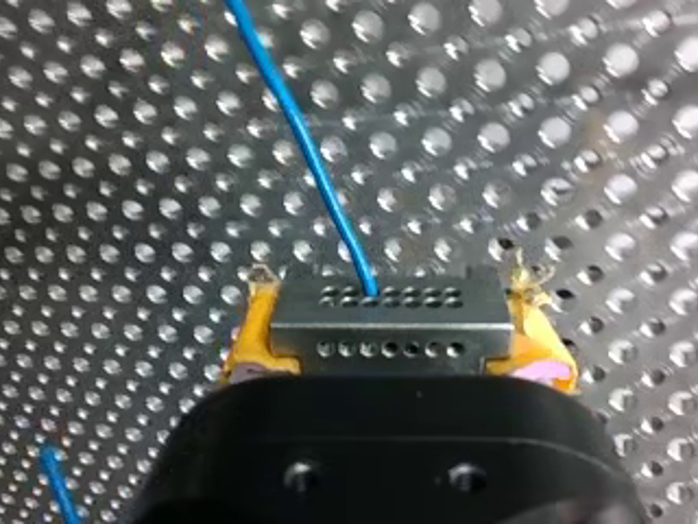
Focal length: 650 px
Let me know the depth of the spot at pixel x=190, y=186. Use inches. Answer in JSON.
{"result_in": 10.9}
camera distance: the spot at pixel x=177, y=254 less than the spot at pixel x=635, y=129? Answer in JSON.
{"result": false}
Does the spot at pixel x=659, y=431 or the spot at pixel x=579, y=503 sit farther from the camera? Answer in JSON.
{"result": "spot at pixel x=659, y=431"}
